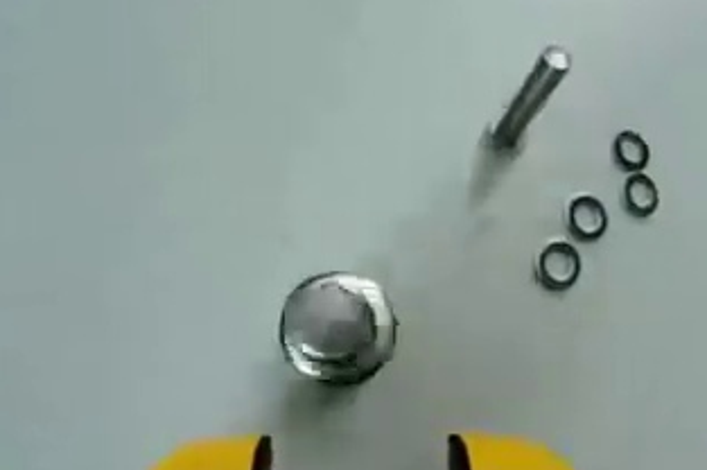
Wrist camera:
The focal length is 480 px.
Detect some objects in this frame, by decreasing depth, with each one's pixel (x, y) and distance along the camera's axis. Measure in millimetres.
1. metal ring: [631, 152]; 181 mm
2. metal ring: [640, 195]; 176 mm
3. metal ring: [586, 215]; 174 mm
4. metal ring: [559, 265]; 169 mm
5. silver metal bolt: [342, 328]; 147 mm
6. silver metal bolt: [552, 66]; 123 mm

